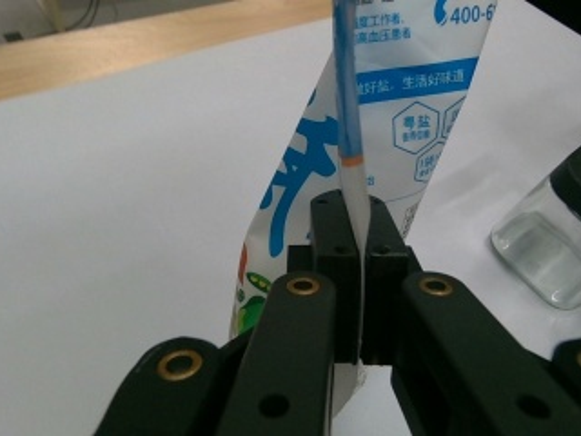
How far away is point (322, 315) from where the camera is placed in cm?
6.6

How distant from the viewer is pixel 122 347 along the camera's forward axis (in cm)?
19.5

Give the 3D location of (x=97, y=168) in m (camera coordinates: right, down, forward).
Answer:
(-0.123, -0.032, 0.255)

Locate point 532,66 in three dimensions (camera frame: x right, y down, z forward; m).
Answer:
(0.277, -0.173, 0.436)

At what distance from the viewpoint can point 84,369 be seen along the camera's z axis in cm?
18.7

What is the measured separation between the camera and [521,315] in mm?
244

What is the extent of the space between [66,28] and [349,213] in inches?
66.85

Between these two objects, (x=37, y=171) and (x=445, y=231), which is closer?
(x=37, y=171)

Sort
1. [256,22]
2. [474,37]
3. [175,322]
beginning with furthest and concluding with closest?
[256,22] > [175,322] > [474,37]

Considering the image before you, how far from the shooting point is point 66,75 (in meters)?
0.327

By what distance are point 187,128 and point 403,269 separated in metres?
0.241

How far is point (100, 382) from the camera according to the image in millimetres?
185

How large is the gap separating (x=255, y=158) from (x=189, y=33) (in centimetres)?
19.2

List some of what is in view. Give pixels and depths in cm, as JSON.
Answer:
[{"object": "pouch", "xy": [393, 100], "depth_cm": 10.4}]

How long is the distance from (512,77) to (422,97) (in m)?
0.391

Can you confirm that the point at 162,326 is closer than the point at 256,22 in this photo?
Yes

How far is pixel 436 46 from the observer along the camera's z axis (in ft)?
0.318

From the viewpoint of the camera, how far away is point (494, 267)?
10.31 inches
